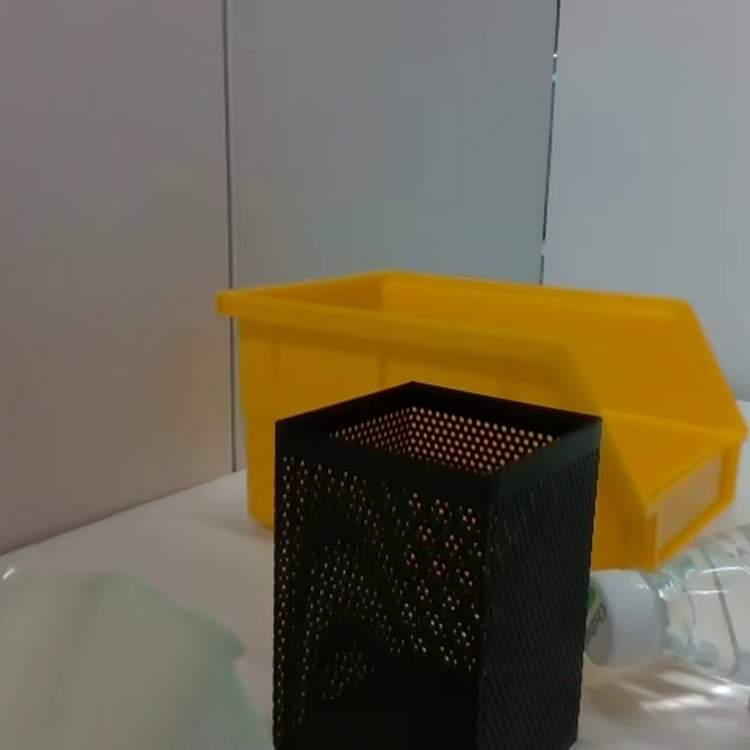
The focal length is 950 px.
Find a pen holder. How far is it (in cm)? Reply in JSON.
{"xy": [435, 580], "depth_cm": 24.4}
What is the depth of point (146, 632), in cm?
26.9
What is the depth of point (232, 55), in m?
0.513
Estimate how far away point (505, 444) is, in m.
0.301
